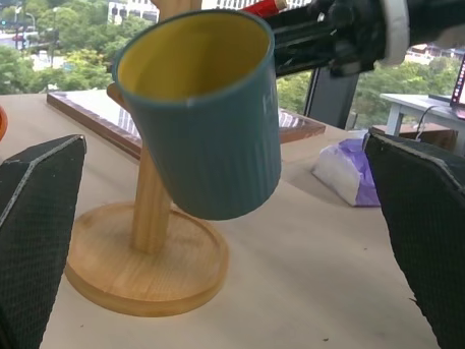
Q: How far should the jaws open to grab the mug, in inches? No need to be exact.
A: 3
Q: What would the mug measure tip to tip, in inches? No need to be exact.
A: 5
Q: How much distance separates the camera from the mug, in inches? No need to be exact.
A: 7
